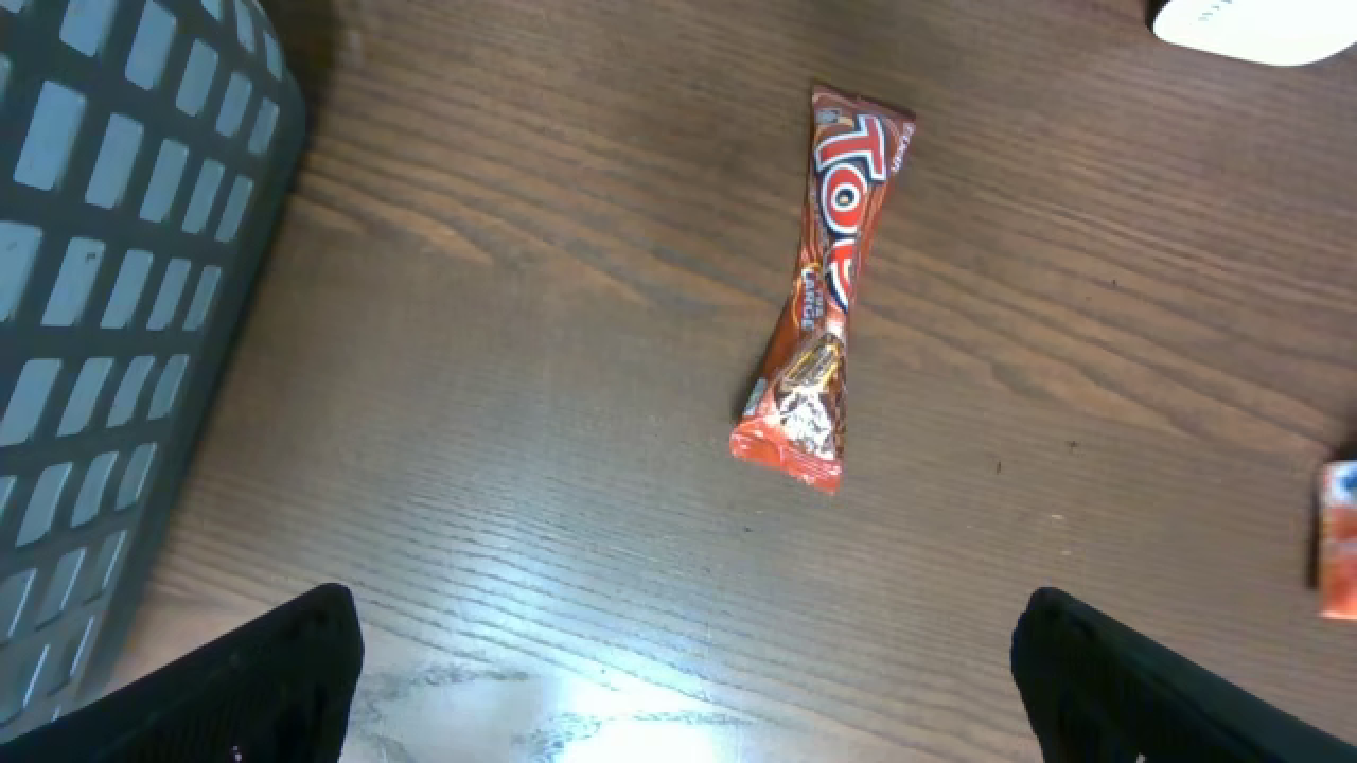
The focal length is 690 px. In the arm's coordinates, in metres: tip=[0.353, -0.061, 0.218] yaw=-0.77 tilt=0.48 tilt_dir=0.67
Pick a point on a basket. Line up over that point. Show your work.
Basket: at (107, 318)
Spot straight below the gripper: (646, 462)
Gap right in the picture ≈ -0.172 m
Gap up in the picture ≈ 0.052 m
Picture right, in the arm's axes = (cos(yaw), sin(yaw)) = (cos(-0.77), sin(-0.77)) = (0.718, -0.696)
Picture up, in the arm's axes = (-sin(yaw), cos(yaw)) = (0.696, 0.718)
Move = gap right × picture right + gap up × picture up = -0.172 × (0.718, -0.696) + 0.052 × (0.696, 0.718) = (-0.087, 0.157) m
New position = tip + move = (0.353, -0.061) + (-0.087, 0.157) = (0.266, 0.096) m
Distance to move = √((-0.087)² + 0.157²) = 0.179 m
Lined up before the move (within 0.02 m)? 0.179 ≥ 0.02, so no
